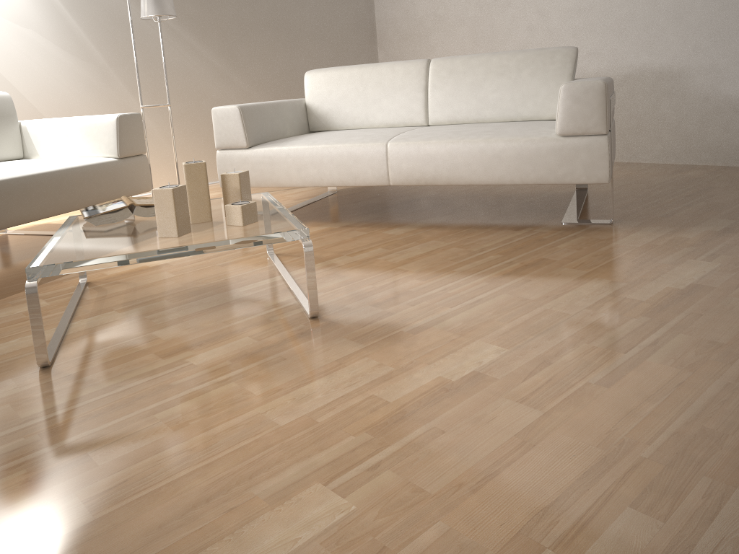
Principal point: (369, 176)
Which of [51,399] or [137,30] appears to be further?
[137,30]

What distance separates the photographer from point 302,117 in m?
3.45

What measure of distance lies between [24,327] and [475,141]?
66.9 inches

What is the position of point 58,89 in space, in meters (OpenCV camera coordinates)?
(-1.91, -0.53, 3.89)

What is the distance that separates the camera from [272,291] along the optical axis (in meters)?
2.01

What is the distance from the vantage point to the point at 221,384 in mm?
1379

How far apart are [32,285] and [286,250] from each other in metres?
1.11

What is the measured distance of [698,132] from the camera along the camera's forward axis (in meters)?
3.78

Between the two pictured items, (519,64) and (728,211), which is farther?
(519,64)

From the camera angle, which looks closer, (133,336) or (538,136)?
(133,336)

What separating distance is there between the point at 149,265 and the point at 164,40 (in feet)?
7.68

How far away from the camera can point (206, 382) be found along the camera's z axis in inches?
54.9

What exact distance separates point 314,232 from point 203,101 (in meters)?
2.15

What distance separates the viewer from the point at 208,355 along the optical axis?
1.54 m

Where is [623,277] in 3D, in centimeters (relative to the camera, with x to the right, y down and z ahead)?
(76, 30, 188)

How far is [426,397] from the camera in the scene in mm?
1254

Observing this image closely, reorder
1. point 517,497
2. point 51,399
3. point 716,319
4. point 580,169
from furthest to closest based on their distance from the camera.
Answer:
point 580,169, point 716,319, point 51,399, point 517,497

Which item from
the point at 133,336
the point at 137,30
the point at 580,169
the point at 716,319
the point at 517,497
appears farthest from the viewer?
the point at 137,30

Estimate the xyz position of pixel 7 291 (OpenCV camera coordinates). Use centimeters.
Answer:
(-128, 41, 223)

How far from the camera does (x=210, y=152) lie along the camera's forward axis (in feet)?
15.1

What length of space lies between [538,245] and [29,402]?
1.66 m

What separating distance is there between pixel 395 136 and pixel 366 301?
110cm

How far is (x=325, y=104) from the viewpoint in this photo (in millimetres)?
3449
